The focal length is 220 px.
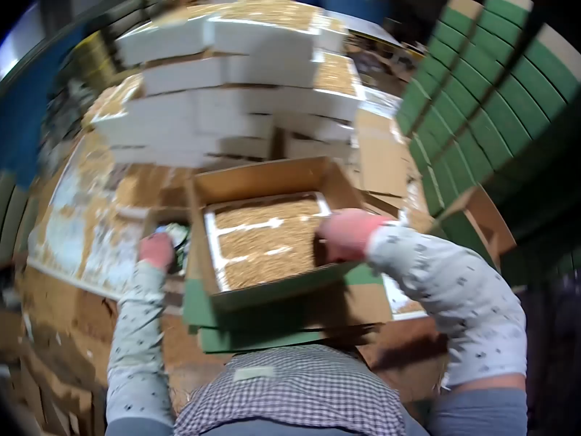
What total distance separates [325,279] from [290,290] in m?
0.068

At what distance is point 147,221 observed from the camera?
49.3 cm

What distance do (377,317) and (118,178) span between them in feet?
2.964

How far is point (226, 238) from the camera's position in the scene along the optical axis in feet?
1.236

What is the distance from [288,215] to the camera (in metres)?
0.433

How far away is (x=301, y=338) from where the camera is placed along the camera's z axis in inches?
16.19

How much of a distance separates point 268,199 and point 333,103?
10.14 inches

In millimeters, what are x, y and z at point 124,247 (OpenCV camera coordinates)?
(-527, 89, 562)

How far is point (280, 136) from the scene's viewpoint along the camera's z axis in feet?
1.889

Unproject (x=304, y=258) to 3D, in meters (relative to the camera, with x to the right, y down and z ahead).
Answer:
(0.024, 0.070, 0.381)

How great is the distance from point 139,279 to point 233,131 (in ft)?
1.315

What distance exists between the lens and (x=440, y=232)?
1.779 ft

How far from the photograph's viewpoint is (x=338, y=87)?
424mm

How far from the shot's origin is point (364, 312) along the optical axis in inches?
17.60

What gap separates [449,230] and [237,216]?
571mm

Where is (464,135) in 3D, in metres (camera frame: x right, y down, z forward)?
(0.599, -0.292, 0.562)

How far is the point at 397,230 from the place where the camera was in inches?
8.98

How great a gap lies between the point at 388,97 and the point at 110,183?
1531 mm
